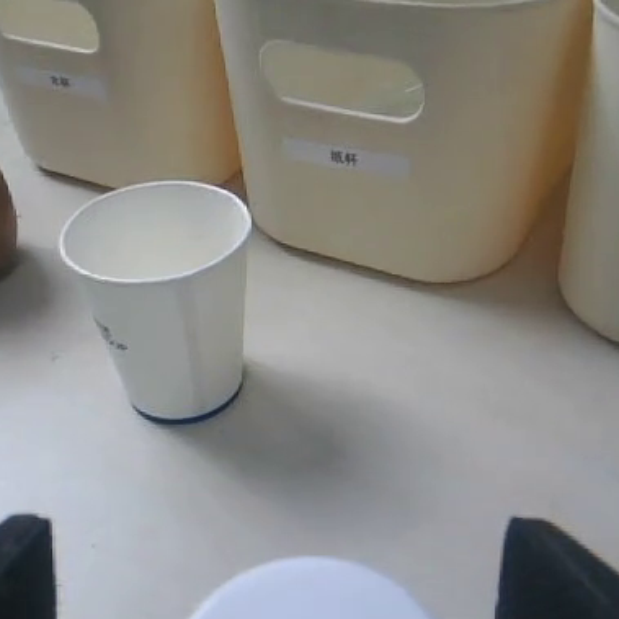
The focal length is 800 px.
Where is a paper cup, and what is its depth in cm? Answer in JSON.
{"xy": [154, 252], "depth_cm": 35.4}
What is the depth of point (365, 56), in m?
0.335
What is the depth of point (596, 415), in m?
0.337
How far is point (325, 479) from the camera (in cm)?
32.1
